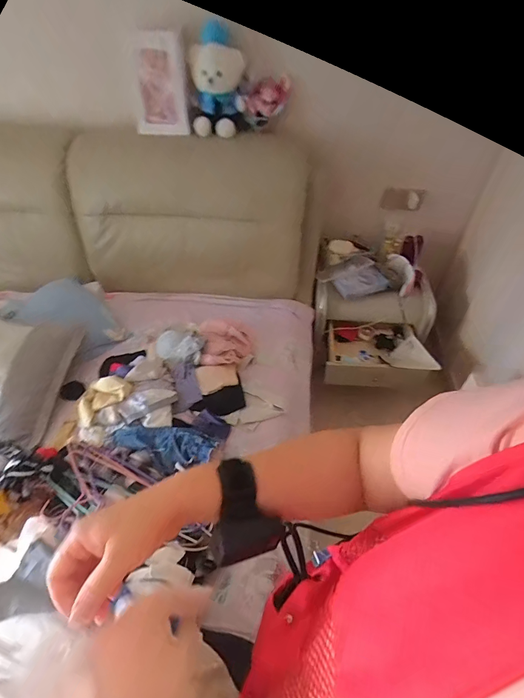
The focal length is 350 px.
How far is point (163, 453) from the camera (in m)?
0.986
